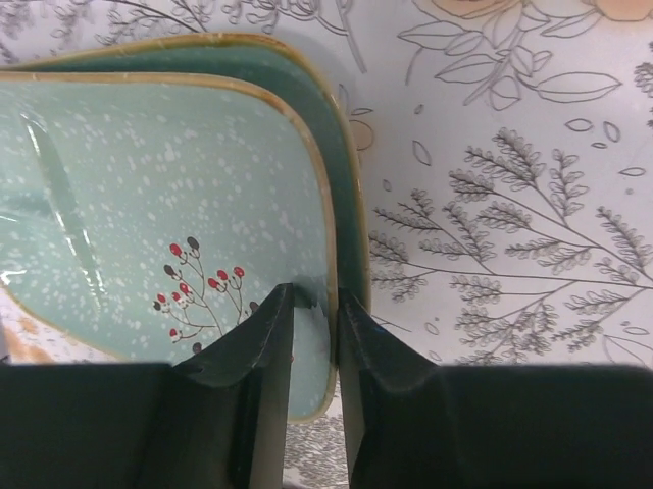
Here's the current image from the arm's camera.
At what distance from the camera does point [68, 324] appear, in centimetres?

Approx. 23.1 cm.

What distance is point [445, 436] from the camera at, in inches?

Approx. 1.2 in.

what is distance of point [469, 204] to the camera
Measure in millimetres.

Approx. 141 mm.

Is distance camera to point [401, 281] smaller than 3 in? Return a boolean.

False

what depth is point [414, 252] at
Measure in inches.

Approx. 6.2 in.

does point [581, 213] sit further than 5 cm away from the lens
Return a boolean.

True

